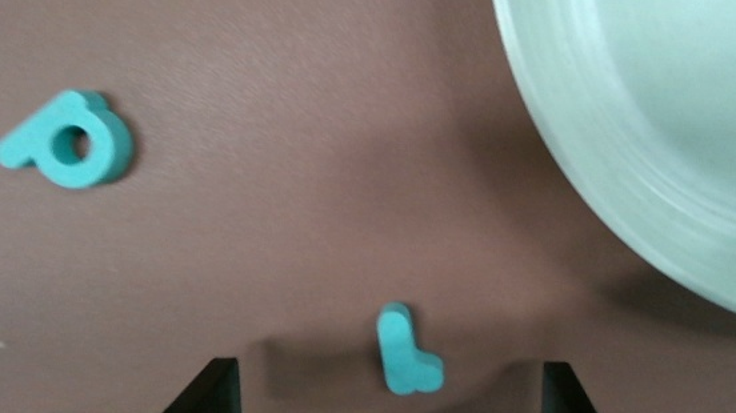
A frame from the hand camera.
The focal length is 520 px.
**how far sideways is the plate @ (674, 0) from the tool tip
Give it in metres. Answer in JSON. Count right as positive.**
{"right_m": 0.075}

